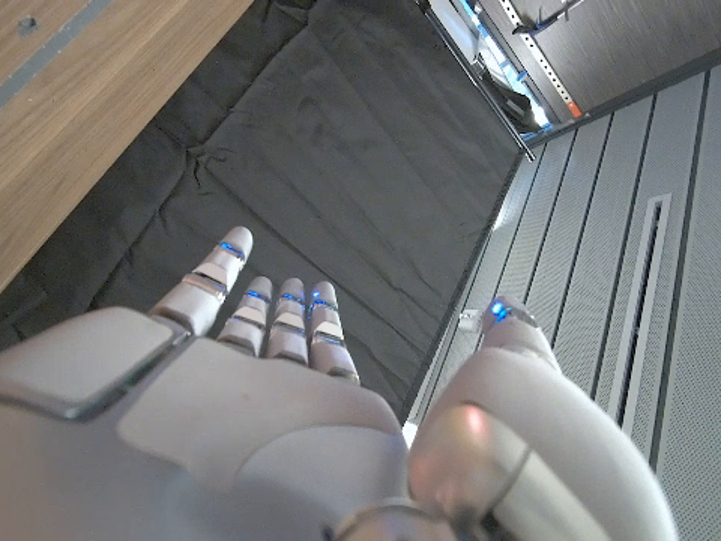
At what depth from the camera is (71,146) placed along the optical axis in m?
0.365

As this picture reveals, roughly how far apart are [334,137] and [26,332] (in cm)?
66.2

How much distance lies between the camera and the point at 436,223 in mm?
988

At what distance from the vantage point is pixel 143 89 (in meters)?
0.435

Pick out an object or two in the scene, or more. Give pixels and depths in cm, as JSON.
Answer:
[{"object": "black curtain", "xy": [329, 179], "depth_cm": 81.4}]

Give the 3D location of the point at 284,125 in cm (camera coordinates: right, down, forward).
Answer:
(-16.9, -29.5, 73.7)

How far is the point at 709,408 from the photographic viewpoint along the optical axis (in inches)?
40.58

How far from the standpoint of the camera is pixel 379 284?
2.920 feet

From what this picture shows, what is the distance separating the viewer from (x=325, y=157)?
797mm

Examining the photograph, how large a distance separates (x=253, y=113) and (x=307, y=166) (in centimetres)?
15.1

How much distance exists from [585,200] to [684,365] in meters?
0.903

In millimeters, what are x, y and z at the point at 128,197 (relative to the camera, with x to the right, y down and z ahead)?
(-400, -116, 565)

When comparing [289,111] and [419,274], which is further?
[419,274]

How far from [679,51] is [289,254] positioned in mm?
2050

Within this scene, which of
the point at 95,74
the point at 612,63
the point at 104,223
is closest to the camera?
the point at 95,74

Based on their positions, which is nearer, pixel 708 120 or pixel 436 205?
pixel 436 205

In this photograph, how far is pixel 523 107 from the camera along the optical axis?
2141mm

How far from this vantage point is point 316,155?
0.786 meters
